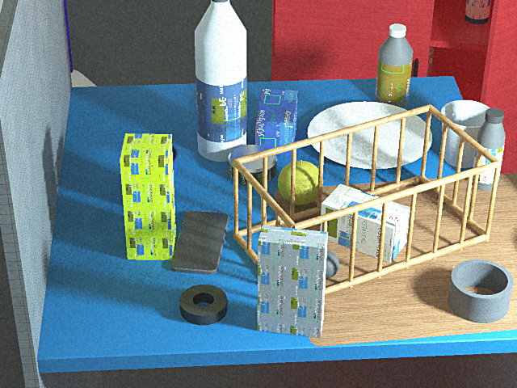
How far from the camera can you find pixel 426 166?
202.8cm

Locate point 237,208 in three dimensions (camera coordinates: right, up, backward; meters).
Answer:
(-0.034, -0.024, -1.818)

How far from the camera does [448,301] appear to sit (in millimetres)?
1727

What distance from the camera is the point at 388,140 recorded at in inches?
82.29

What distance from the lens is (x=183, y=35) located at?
441.9 centimetres

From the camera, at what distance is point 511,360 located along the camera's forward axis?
2.976 metres

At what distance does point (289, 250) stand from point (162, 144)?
0.284 meters

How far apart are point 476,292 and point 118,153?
696 millimetres

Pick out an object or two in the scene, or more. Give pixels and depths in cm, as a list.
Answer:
- box [276, 119]: 202.4 cm

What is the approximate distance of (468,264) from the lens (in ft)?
5.687

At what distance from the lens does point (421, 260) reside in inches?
70.84

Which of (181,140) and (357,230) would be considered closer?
(357,230)

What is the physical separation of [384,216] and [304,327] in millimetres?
206

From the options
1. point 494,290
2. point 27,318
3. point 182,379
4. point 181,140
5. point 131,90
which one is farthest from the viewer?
point 182,379

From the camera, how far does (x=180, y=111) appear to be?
2.176 metres

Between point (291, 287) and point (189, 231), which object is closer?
point (291, 287)

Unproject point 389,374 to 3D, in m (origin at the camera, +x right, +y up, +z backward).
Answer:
(0.336, -0.461, -2.933)

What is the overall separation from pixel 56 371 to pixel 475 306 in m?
0.614
